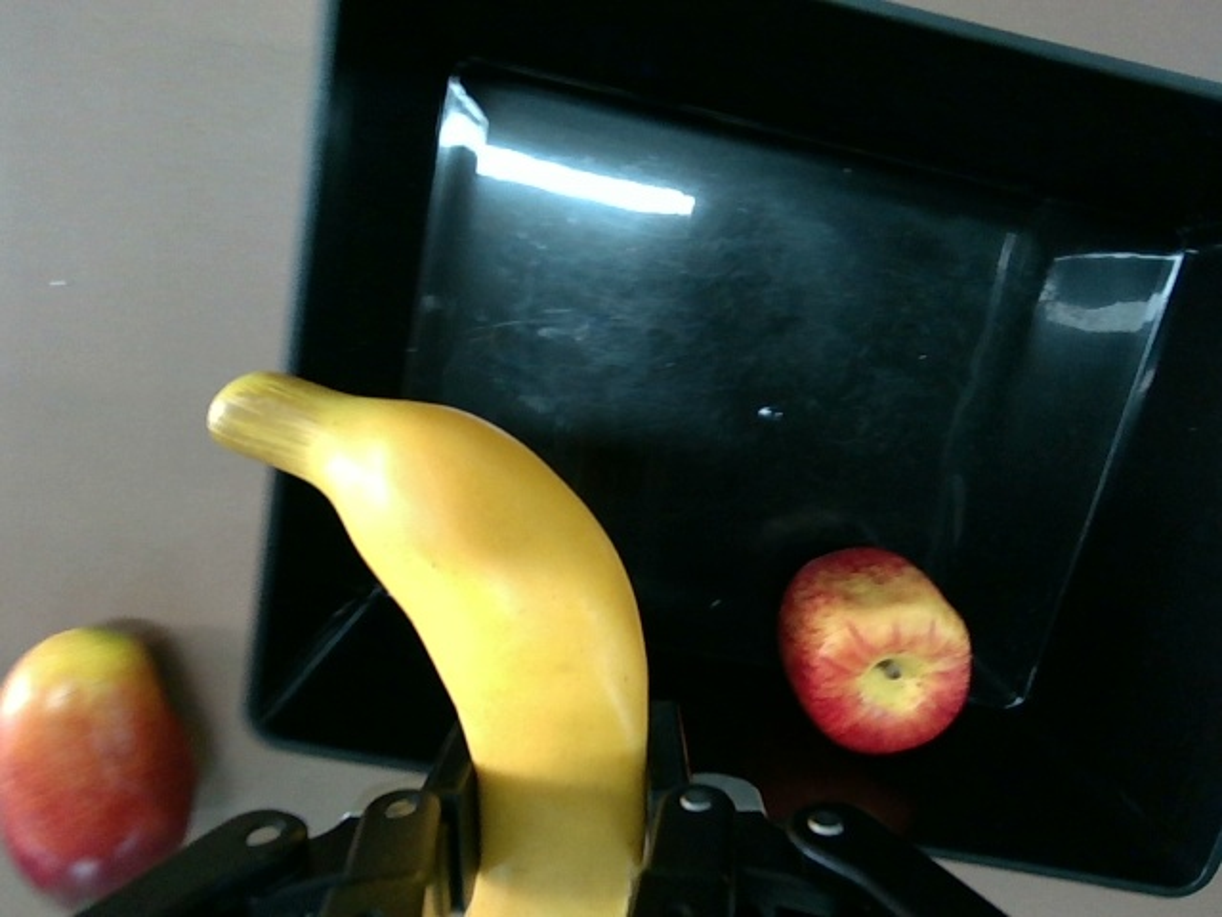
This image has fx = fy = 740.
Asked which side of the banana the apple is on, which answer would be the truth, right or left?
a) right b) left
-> a
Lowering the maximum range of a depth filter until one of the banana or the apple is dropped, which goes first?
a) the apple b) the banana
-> a
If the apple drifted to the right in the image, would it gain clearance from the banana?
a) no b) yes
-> b
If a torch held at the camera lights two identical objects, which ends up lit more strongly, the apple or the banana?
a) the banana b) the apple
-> a
